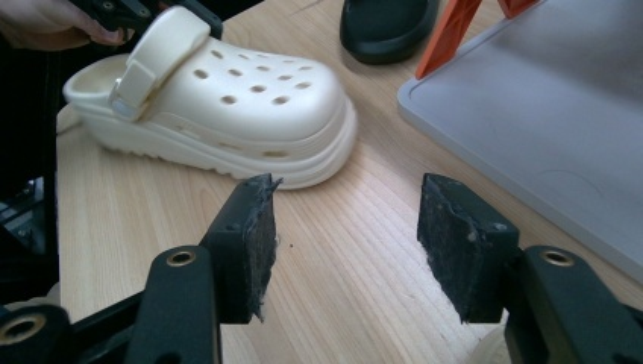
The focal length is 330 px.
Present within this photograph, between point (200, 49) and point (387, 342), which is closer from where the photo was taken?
point (387, 342)

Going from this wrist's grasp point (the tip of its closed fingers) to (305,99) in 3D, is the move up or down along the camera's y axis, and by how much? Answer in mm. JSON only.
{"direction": "up", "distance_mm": 60}

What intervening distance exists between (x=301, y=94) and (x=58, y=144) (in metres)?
0.318

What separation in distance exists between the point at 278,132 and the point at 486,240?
166mm

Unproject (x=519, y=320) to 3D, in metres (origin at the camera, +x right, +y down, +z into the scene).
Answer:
(0.041, 0.029, 0.067)

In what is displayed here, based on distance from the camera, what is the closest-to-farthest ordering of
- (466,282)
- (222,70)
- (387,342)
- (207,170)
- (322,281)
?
(466,282), (387,342), (322,281), (222,70), (207,170)

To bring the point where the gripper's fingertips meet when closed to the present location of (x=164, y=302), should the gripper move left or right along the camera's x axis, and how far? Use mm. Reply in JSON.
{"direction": "left", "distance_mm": 36}

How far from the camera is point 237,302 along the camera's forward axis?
75 millimetres

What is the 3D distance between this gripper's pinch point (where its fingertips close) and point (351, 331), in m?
0.105

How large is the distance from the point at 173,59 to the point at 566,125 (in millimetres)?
267

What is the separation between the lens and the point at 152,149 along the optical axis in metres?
0.284

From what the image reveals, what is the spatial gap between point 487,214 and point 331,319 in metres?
0.138

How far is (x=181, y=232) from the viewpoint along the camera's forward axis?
0.251 m

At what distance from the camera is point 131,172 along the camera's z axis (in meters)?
0.307

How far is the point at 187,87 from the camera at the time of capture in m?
0.225

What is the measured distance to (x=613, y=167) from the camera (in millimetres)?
195

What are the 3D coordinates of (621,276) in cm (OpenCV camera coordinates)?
(15.5, 4.9, 16.9)

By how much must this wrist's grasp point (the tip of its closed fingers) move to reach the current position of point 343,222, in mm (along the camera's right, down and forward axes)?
(7, 21, 112)

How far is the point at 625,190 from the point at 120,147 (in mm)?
379

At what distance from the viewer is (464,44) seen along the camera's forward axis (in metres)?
0.286

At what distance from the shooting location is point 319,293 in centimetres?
20.0

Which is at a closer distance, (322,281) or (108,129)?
(322,281)

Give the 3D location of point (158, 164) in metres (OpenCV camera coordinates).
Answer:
(-0.150, -0.016, 0.304)

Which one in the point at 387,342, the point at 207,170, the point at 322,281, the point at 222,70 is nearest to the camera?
the point at 387,342

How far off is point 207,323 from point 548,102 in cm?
26.9

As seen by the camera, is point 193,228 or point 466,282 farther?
point 193,228

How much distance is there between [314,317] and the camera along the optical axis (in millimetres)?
192
